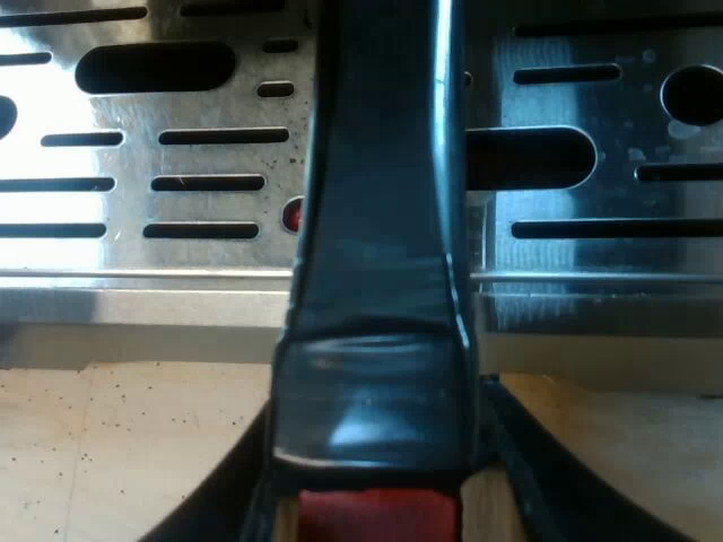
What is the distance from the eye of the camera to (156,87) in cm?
22.9

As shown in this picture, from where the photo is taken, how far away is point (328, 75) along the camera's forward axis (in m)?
0.106

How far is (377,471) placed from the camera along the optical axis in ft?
0.269

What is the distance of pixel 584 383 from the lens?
0.224 meters

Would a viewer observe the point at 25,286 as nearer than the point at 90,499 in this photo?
Yes

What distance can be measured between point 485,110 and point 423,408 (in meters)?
0.139

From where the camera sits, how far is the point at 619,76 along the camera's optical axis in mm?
198

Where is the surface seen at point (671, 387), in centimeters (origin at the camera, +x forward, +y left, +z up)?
(21.0, -9.0, -3.1)

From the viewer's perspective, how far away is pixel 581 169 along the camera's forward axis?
19.7 centimetres

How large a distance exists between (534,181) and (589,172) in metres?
0.015

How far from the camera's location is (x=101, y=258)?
0.697ft

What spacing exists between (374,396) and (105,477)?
19.9 centimetres

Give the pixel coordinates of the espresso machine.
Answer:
(170, 136)

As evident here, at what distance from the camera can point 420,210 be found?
0.307 ft

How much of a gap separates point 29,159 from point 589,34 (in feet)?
0.590

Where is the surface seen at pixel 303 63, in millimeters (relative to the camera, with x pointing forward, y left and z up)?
(220, 22, 70)

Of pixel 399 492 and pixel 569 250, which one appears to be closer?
pixel 399 492

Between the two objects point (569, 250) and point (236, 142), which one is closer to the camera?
point (569, 250)
